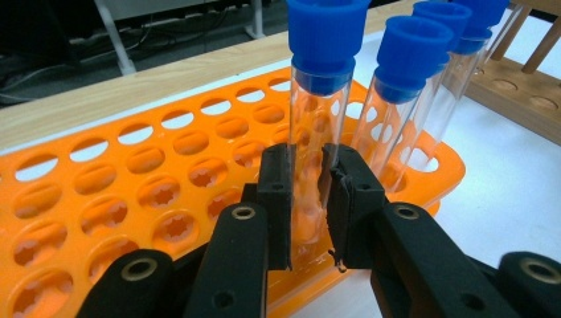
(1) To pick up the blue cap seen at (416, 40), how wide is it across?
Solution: 1.6 cm
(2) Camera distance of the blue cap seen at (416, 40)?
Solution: 6.8 cm
